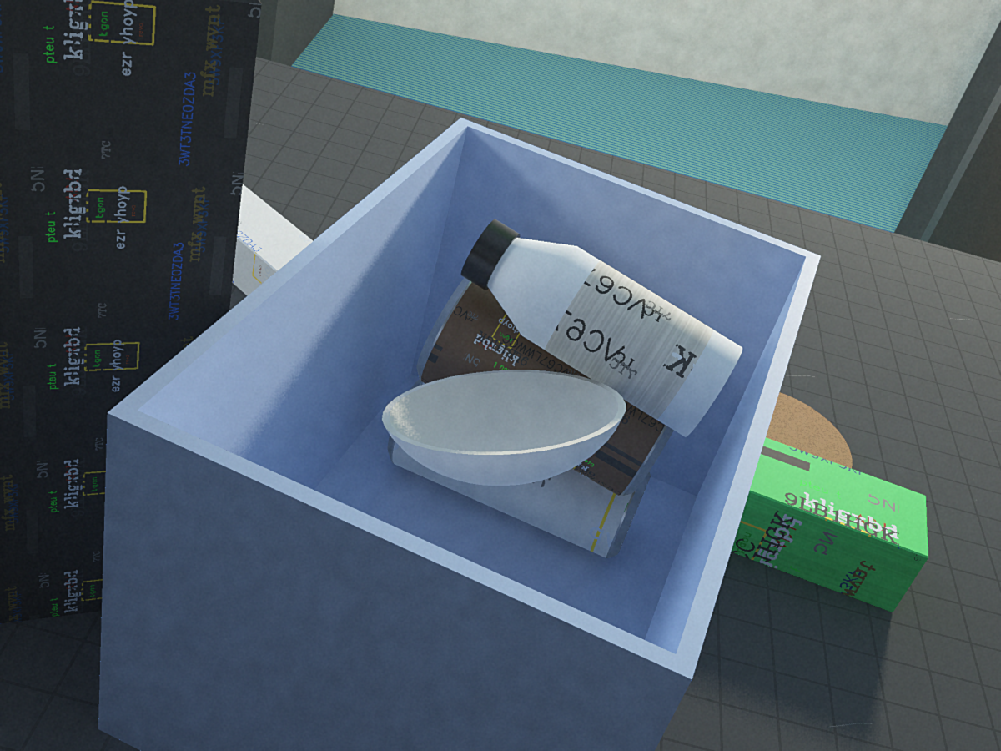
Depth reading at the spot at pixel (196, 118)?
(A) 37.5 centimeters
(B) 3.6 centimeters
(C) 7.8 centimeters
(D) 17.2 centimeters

A

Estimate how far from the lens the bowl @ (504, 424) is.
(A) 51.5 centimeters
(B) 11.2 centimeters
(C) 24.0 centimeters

A

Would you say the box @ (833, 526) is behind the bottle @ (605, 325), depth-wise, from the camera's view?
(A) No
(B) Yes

B

